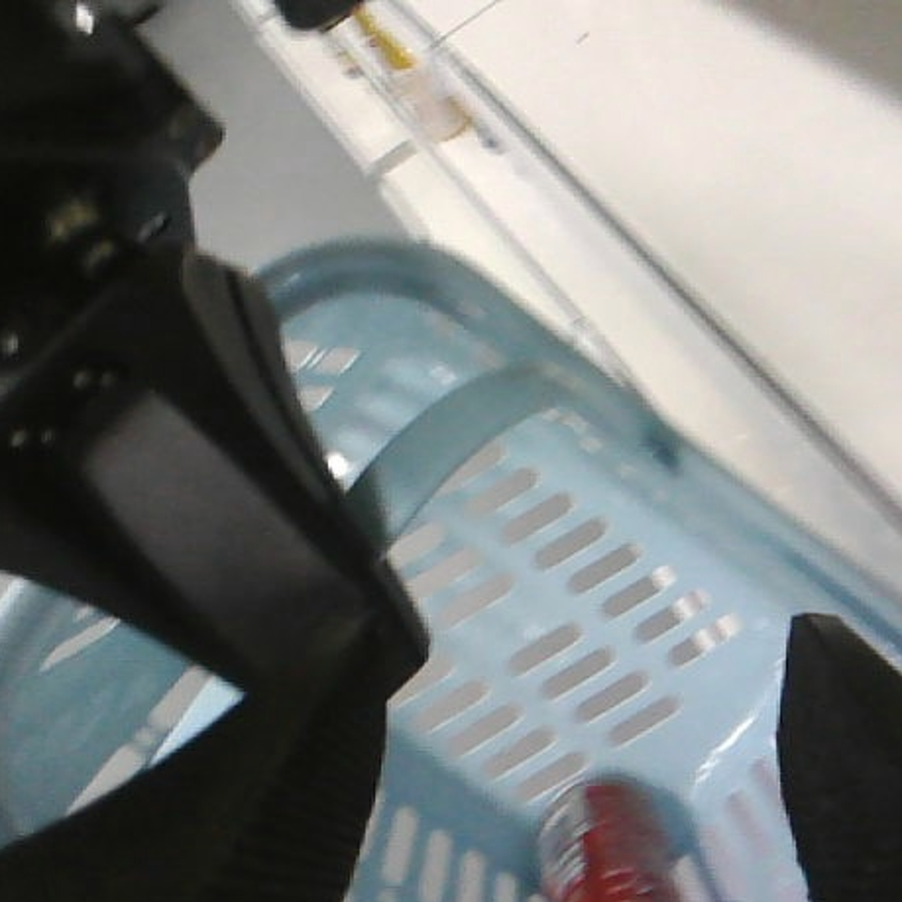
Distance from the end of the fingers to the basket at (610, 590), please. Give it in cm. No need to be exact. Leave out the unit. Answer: 26
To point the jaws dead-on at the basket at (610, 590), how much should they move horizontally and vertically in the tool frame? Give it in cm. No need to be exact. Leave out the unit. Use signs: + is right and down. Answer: 1, 12
